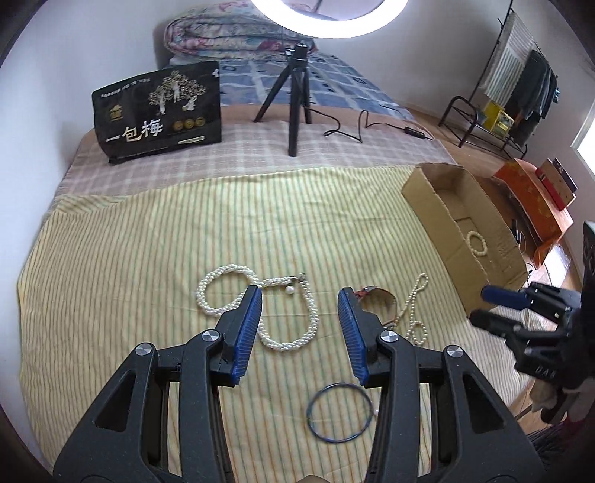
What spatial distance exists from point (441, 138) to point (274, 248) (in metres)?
1.797

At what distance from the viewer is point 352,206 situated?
1.080 feet

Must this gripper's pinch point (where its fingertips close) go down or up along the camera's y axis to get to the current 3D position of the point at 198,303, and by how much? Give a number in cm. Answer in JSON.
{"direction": "down", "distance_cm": 3.6}

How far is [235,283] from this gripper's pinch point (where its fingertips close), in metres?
0.125

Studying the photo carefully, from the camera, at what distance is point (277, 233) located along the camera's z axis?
280 millimetres

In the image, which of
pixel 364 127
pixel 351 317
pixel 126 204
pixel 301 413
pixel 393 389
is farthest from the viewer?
pixel 364 127

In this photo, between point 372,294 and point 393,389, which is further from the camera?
point 372,294

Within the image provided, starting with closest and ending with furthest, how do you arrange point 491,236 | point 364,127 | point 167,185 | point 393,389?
point 393,389 → point 167,185 → point 491,236 → point 364,127

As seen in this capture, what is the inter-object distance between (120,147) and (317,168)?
0.347 metres

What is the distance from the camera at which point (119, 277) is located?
0.667ft

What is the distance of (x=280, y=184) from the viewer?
32.7 centimetres

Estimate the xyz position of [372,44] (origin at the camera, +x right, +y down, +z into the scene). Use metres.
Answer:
(0.532, -1.373, 1.164)

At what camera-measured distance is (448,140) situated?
1438 mm

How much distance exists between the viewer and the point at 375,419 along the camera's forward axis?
17.1cm

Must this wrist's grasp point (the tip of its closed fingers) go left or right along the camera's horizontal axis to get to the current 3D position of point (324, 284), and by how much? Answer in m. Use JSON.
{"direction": "right", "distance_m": 0.029}

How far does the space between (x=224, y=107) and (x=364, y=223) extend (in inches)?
16.08

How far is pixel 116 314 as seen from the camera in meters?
0.180

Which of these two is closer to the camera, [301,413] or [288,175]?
[301,413]

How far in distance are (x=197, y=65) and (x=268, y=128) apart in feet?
0.638

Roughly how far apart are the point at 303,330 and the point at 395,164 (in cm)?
37.1

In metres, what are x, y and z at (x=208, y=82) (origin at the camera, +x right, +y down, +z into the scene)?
(-0.145, -0.246, 0.290)

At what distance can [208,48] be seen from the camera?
0.689 metres

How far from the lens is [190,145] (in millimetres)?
353

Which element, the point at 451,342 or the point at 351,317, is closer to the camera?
the point at 351,317

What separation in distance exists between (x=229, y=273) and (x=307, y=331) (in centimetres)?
10.4

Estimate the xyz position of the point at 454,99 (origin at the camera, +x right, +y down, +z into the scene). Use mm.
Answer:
(1294, -1117, 1315)

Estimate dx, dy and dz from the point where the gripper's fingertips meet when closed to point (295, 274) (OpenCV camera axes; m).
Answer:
(-0.003, 0.009, 0.123)
